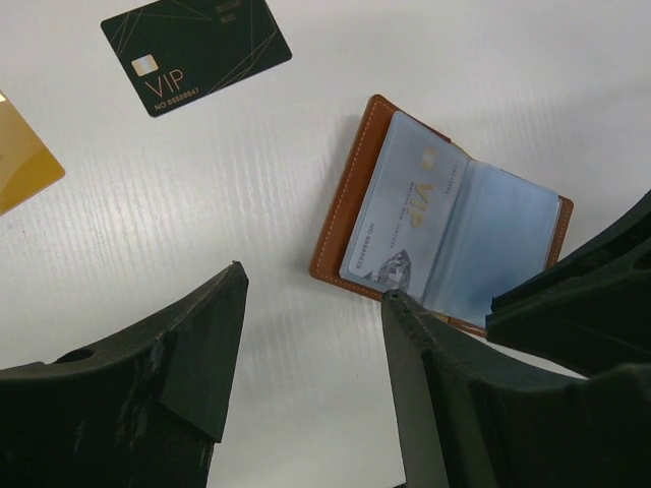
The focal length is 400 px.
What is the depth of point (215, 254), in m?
0.21
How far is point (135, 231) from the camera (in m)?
0.20
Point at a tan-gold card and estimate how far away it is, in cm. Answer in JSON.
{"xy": [31, 168], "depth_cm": 19.3}
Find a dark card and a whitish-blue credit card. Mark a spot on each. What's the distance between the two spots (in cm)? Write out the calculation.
Dark card: at (181, 51), depth ≈ 21.0 cm
Whitish-blue credit card: at (419, 172), depth ≈ 22.3 cm
Offset across the image ≈ 14.4 cm
Depth offset = 22.3 - 21.0 = 1.3 cm
Distance = √(offset across the image² + depth offset²) = √(14.4² + 1.3²) = 14.5 cm
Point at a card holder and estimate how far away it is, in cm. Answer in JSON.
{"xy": [373, 126], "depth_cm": 21.2}
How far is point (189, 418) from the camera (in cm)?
9.5
